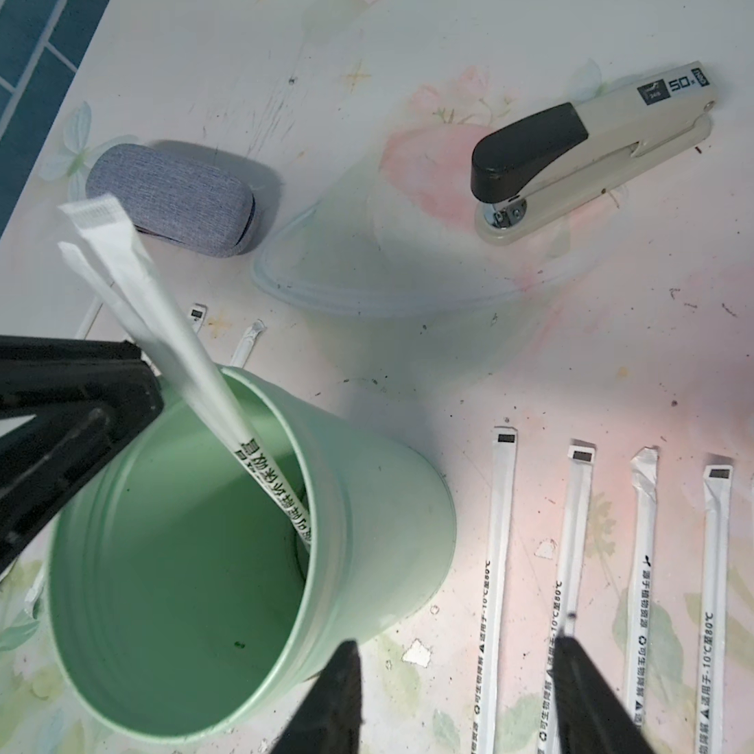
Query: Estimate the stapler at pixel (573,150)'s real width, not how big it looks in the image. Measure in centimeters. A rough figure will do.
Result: Approximately 6 cm.
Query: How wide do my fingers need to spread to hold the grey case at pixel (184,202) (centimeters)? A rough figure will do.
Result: Close to 6 cm.
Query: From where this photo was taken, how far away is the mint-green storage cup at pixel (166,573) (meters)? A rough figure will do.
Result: The depth is 0.19 m.
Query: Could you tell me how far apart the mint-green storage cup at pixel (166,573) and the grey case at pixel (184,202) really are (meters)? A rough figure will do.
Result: It comes to 0.27 m.
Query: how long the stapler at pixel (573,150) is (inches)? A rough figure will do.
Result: It measures roughly 6 in.
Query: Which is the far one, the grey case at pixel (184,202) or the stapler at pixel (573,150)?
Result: The grey case is more distant.
